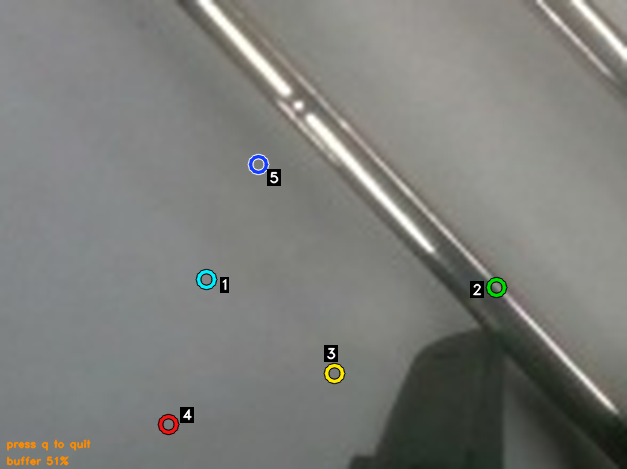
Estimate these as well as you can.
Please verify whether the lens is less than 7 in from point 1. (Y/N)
Y

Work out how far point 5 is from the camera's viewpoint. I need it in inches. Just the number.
4.4

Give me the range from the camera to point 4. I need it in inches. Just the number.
4.4

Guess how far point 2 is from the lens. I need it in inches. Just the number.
4.3

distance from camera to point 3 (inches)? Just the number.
4.3

